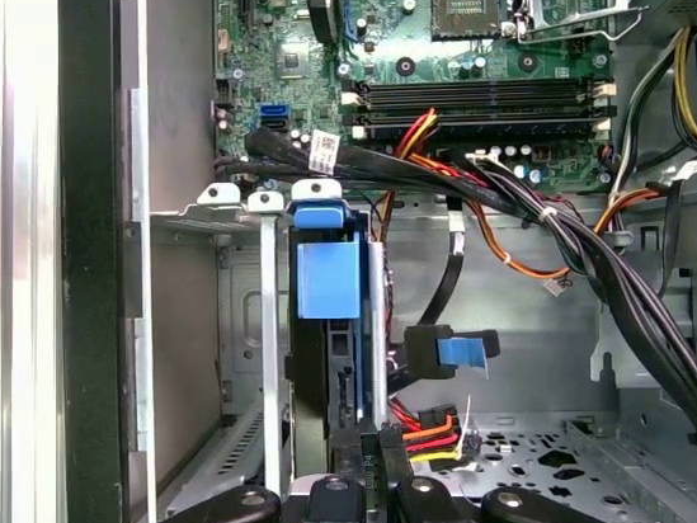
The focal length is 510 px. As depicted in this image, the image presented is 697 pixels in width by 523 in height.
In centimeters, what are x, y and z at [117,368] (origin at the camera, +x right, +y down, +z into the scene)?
(-7.4, 3.4, 15.9)

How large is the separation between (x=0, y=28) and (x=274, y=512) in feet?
1.276

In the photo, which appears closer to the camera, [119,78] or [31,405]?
[119,78]

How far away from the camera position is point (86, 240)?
0.520ft

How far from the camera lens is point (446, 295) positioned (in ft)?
0.876

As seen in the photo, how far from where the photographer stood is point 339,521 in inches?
3.77

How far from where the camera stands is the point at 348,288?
0.173 meters

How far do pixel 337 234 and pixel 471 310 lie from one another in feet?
0.565

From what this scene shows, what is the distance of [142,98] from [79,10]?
1.32 inches

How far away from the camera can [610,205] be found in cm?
29.1

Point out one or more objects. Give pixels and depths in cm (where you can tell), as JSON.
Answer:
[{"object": "red-and-yellow wires", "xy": [431, 434]}, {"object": "blue-framed silver disk", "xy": [328, 276], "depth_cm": 17.3}]

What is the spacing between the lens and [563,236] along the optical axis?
239 millimetres

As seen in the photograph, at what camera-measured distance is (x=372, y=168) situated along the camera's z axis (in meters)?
0.240

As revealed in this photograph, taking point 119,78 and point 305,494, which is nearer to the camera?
point 305,494

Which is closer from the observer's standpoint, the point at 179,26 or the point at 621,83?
the point at 179,26

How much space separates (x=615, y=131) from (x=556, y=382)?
161 millimetres

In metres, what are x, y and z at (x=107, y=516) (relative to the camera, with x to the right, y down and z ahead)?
(-0.077, 0.081, 0.159)

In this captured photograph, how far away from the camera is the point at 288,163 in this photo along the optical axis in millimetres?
253
